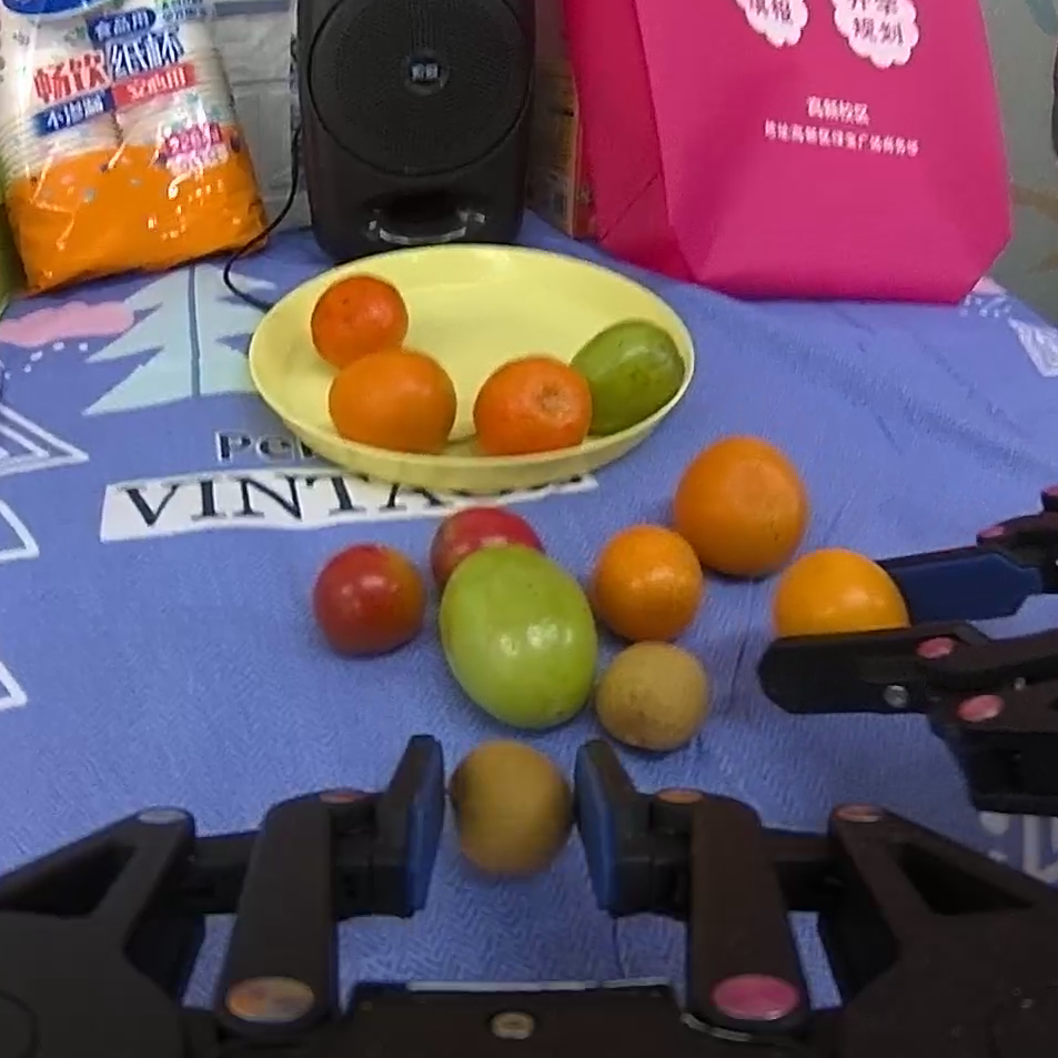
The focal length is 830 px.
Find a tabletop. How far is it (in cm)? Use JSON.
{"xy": [56, 666], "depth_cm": 20.3}
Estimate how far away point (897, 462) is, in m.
0.32
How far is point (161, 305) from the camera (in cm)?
39.0
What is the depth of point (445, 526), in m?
0.23
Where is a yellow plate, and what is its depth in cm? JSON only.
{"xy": [622, 291], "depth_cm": 37.9}
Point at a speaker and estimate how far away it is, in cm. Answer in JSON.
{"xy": [414, 63], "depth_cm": 37.6}
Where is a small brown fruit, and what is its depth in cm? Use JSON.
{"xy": [507, 806], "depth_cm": 13.8}
